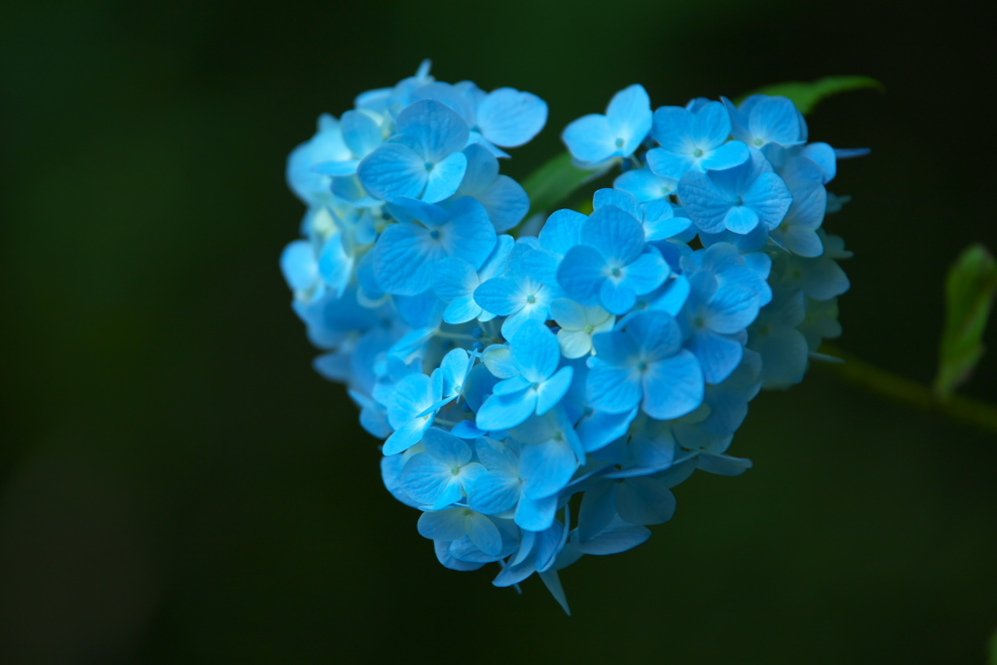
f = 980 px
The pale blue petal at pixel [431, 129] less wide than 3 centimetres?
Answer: Yes
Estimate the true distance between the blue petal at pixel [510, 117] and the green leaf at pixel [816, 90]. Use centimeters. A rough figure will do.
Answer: 8
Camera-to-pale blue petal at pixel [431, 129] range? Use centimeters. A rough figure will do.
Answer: 22
